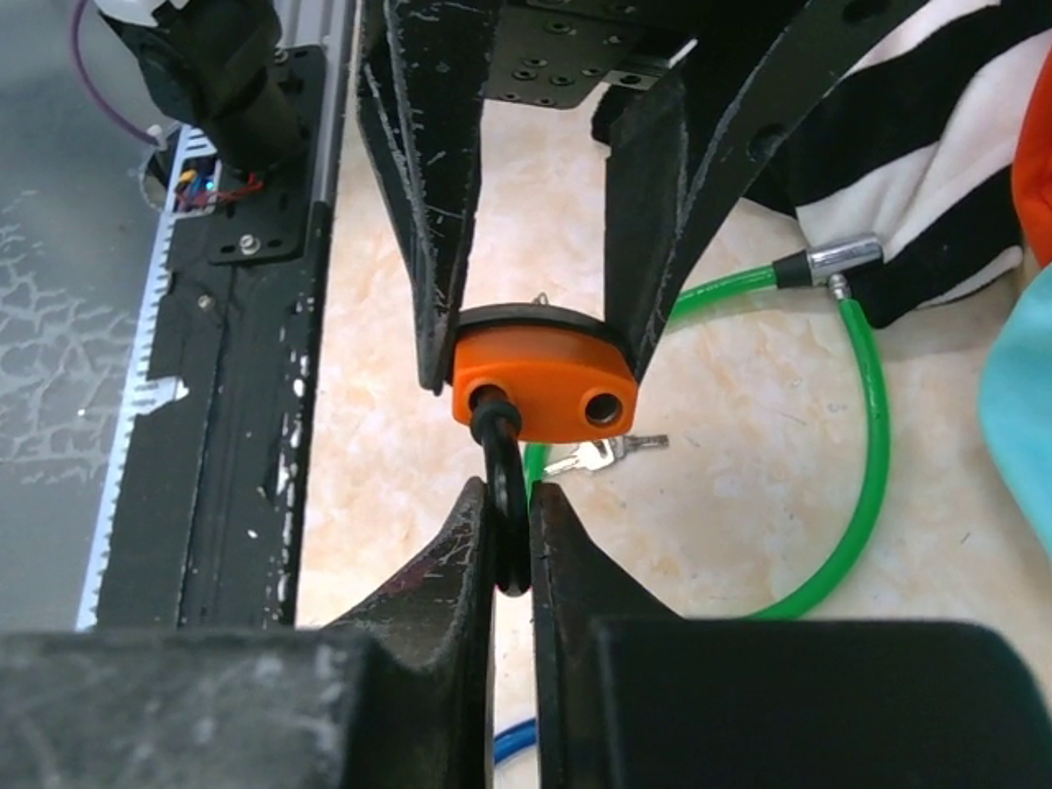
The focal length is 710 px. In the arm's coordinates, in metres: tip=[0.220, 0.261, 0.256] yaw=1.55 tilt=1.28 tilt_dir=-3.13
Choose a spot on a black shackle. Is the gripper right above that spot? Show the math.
Black shackle: at (503, 493)
Where the gripper would land: (588, 624)
Offset right in the image ≈ -0.001 m
Offset up in the image ≈ -0.005 m, ignoring height (the point only appears above the landing spot because of the viewpoint)
Image right, in the arm's axes = (cos(yaw), sin(yaw)) = (cos(1.55), sin(1.55)) = (0.021, 1.000)
Image up, in the arm's axes = (-sin(yaw), cos(yaw)) = (-1.000, 0.021)
Move = offset right × image right + offset up × image up = -0.001 × (0.021, 1.000) + (-0.005) × (-1.000, 0.021) = (0.005, -0.001) m
Target = tip + move = (0.220, 0.261) + (0.005, -0.001) = (0.225, 0.260) m
Distance to move = √(0.005² + (-0.001)²) = 0.005 m
Lined up (within 0.02 m)? 0.005 < 0.02, so yes
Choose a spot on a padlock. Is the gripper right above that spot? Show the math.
Padlock: at (543, 382)
Where the gripper would land: (588, 624)
Offset right in the image ≈ 0.004 m
Offset up in the image ≈ 0.025 m
Image right, in the arm's axes = (cos(yaw), sin(yaw)) = (cos(1.55), sin(1.55)) = (0.021, 1.000)
Image up, in the arm's axes = (-sin(yaw), cos(yaw)) = (-1.000, 0.021)
Move = offset right × image right + offset up × image up = 0.004 × (0.021, 1.000) + 0.025 × (-1.000, 0.021) = (-0.025, 0.005) m
Target = tip + move = (0.220, 0.261) + (-0.025, 0.005) = (0.195, 0.266) m
Distance to move = √((-0.025)² + 0.005²) = 0.025 m
Lined up (within 0.02 m)? 0.025 ≥ 0.02, so no
